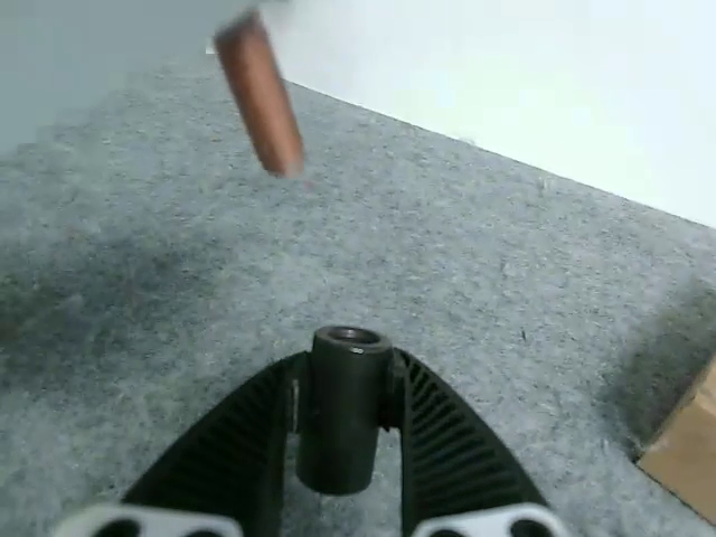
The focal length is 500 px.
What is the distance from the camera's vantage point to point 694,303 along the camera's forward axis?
0.33 metres

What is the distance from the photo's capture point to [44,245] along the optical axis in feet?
0.98

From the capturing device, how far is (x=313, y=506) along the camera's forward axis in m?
0.20

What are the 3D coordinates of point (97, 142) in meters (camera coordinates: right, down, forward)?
(-0.216, -0.100, 0.400)

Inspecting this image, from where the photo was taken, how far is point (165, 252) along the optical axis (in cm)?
30.6

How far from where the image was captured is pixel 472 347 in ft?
0.90

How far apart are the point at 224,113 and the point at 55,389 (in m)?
0.31

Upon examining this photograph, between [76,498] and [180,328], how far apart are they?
0.09 meters

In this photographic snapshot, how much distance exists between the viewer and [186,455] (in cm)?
8.5

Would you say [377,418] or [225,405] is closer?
[225,405]

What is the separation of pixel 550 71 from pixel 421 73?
0.379ft

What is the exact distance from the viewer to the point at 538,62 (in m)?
0.41

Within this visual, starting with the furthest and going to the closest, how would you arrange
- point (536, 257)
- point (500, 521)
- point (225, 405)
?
point (536, 257) → point (225, 405) → point (500, 521)

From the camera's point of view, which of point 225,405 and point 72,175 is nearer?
point 225,405

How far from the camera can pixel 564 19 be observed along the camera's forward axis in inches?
15.17

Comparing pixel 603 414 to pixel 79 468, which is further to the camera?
pixel 603 414

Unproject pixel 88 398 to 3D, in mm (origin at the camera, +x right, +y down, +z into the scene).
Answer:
(-125, 58, 224)

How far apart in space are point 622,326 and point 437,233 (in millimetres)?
130

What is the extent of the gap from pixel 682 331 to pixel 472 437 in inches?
10.60

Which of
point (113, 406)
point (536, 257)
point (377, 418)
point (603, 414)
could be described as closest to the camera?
point (377, 418)

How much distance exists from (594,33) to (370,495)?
0.36 m

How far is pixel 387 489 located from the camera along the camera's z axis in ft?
0.68

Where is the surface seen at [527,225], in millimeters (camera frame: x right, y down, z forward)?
(116, -32, 375)
